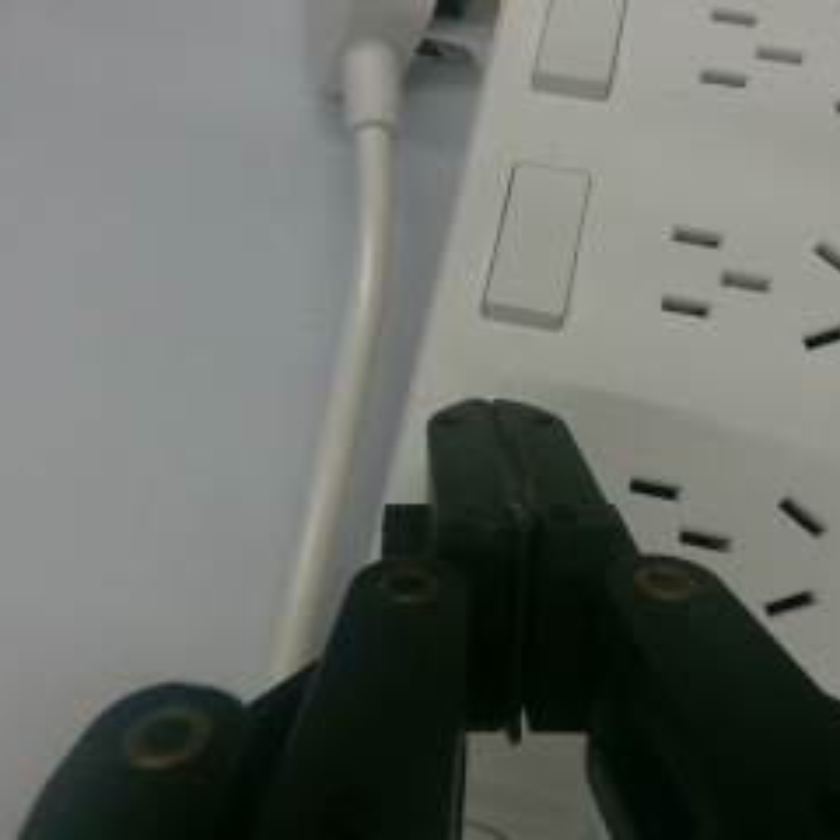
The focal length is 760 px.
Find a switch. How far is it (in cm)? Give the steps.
Position in the image: (530, 288)
Endpoints: (499, 239), (575, 253)
Span in the image = √((575 - 499)² + (253 - 239)²) = 77 px
Physical span ≈ 1.3 cm
Depth = focal length · physical span / span in the image = 760 · 1.3 / 77 = 12.8 cm
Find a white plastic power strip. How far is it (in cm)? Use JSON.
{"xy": [694, 292], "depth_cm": 12.7}
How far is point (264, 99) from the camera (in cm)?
17.0
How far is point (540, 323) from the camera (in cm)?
12.7
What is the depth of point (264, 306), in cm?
16.0
